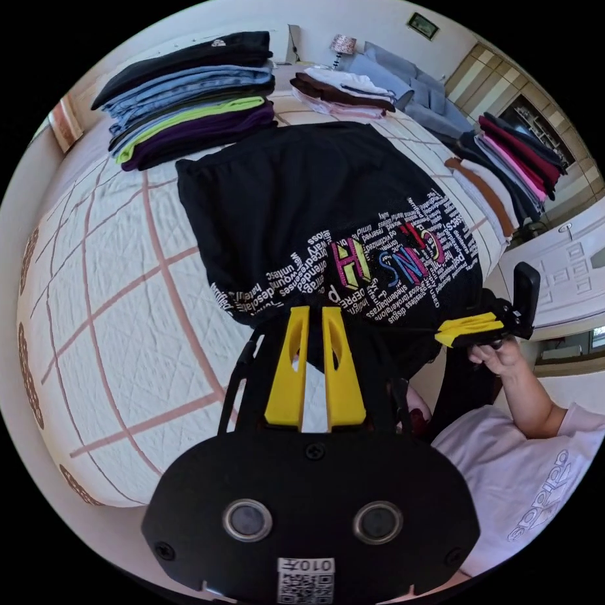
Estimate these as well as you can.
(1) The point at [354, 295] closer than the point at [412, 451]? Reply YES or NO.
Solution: NO
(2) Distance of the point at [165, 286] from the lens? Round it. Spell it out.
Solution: twenty-five centimetres
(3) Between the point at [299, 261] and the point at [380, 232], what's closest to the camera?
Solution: the point at [299, 261]
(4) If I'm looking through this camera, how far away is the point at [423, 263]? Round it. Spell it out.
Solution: thirty-three centimetres
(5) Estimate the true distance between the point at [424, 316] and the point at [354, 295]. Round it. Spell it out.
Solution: sixteen centimetres
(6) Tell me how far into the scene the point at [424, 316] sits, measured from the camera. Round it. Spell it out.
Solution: thirty-one centimetres
